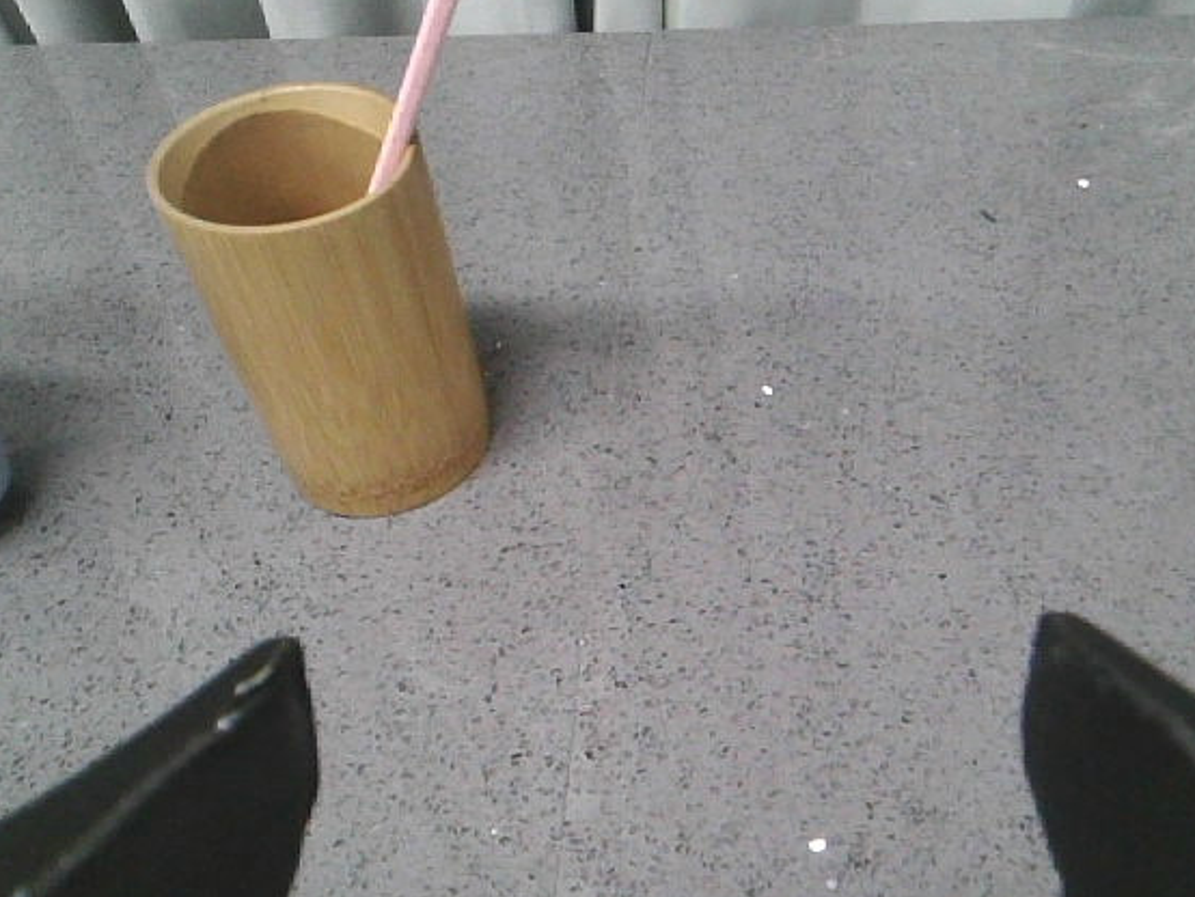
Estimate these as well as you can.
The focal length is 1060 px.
(1) What's the end-to-end length of the bamboo cup?
A: 22.9 cm
B: 14.8 cm
C: 6.1 cm
D: 9.5 cm
Solution: B
(2) Before I do anything, I need to know how wide the bamboo cup is.
A: 7.5 cm
B: 5.2 cm
Solution: A
(3) Report the depth value at the bamboo cup.
A: 20.2 cm
B: 31.0 cm
Solution: B
